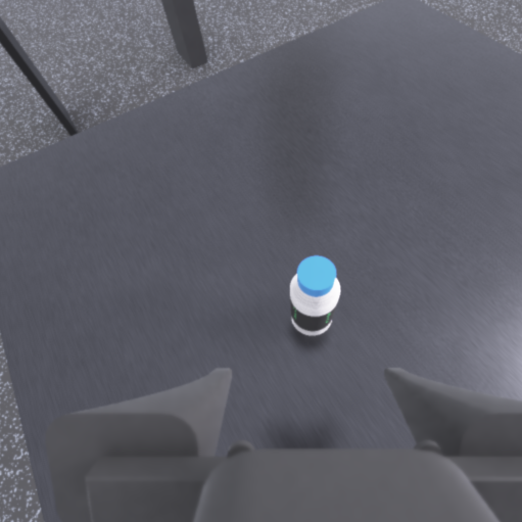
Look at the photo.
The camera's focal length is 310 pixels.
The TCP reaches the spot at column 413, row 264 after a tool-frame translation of 14.1 centimetres right, 0.5 centimetres up and 24.6 centimetres forward.
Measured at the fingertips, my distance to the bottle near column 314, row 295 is 13.8 centimetres.
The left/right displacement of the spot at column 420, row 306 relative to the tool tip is 13.9 centimetres right.
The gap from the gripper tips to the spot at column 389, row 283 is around 25.9 centimetres.
